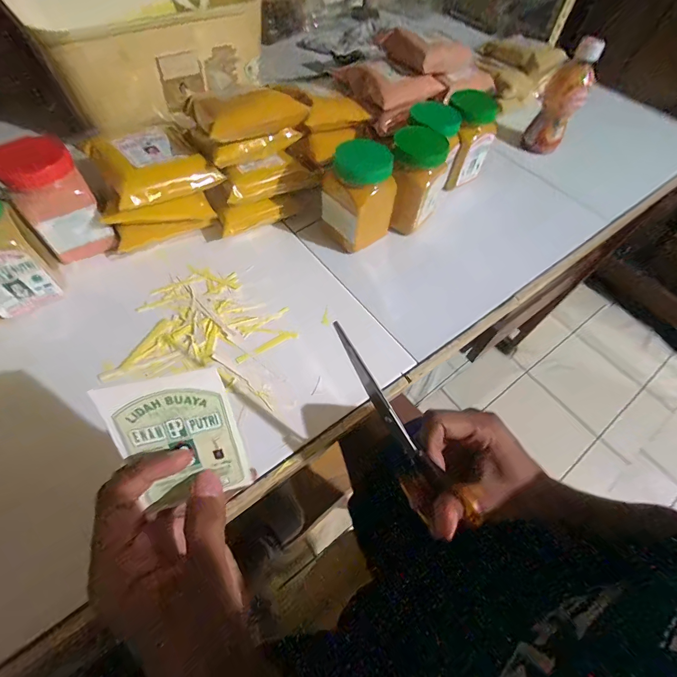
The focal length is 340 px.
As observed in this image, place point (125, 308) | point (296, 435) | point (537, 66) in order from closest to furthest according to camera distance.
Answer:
point (296, 435)
point (125, 308)
point (537, 66)

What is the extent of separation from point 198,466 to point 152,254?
30.6 cm

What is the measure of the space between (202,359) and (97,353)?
15.2 cm

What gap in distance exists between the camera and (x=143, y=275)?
412mm

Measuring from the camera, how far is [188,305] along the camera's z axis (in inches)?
14.61

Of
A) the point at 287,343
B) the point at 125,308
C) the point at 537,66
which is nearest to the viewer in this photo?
the point at 287,343

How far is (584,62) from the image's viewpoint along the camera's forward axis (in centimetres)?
49.2

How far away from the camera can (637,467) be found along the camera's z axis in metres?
1.055

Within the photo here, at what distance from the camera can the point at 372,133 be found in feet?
1.695

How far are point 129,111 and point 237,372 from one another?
0.393 metres

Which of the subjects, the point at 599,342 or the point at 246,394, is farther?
the point at 599,342

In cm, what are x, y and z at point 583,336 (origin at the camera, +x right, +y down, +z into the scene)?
(91.5, -0.6, 128.7)

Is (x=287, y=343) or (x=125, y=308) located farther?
(x=125, y=308)

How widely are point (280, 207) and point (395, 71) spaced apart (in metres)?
0.276

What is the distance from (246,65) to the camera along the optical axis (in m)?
0.505

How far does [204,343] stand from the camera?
349 mm

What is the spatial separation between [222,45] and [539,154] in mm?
527

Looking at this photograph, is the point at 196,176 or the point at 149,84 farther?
the point at 149,84

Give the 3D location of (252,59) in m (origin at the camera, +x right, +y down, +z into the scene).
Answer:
(-0.126, -0.410, 0.507)

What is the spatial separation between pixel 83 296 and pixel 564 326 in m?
1.522

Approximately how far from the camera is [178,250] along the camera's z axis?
419 millimetres

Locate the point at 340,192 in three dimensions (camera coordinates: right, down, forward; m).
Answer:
(0.002, -0.162, 0.382)

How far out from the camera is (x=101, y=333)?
39.6 centimetres
